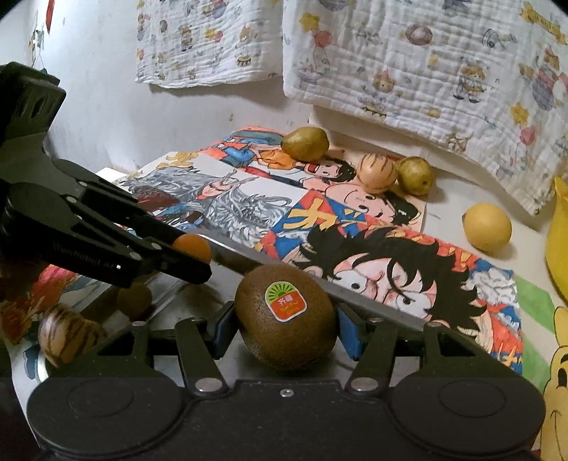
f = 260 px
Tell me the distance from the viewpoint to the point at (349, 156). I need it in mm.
408 mm
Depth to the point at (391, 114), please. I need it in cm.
31.9 cm
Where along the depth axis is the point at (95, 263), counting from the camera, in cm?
10.4 cm
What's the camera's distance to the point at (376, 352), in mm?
72 mm
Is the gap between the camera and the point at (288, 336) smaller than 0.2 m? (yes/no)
yes
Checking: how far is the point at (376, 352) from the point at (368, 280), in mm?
152 mm
